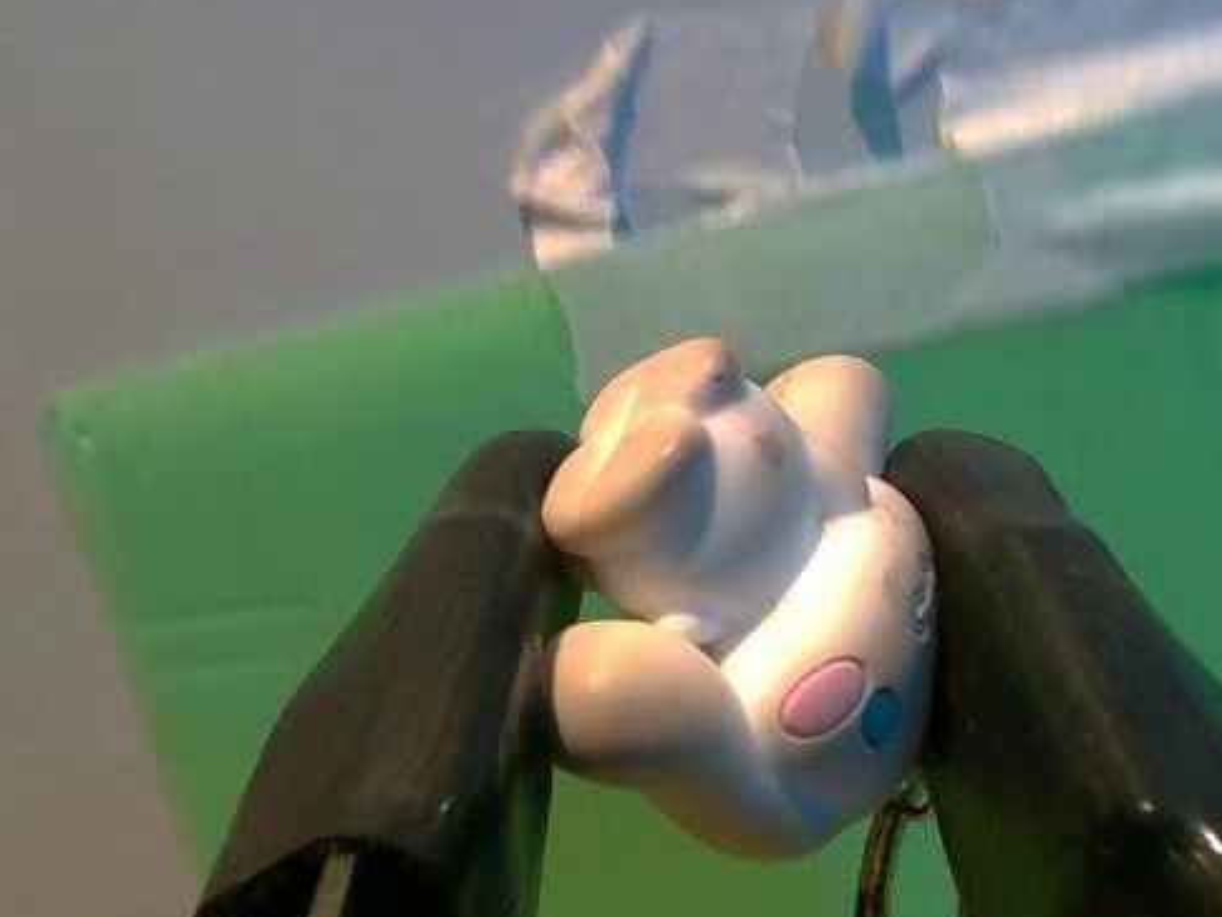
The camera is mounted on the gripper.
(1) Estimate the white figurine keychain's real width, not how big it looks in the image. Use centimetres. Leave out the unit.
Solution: 2.4
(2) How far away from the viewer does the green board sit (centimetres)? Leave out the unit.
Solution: 15.5
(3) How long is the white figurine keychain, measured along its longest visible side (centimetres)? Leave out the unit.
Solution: 3.8
